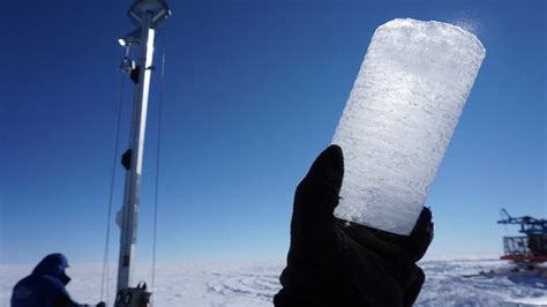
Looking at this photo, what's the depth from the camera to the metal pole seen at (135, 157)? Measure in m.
approx. 4.718 m
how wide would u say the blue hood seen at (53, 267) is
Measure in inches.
approx. 12.0 in
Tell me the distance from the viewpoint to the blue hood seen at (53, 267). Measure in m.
approx. 4.980 m
